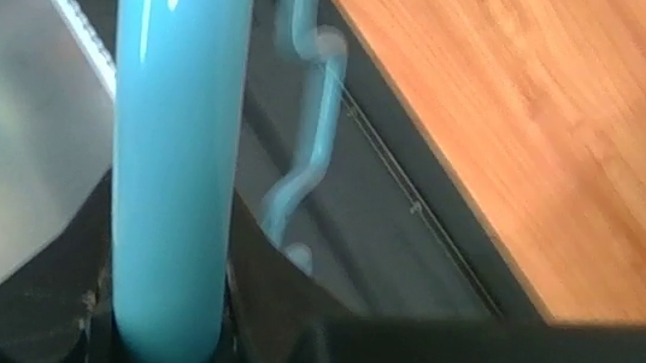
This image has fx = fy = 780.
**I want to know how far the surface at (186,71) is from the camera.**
It's about 6.8 centimetres away.

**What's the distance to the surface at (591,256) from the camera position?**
About 48.6 centimetres from the camera.

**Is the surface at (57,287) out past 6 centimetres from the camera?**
Yes.

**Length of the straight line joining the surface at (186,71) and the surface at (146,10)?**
Best guess: 0.7 centimetres.

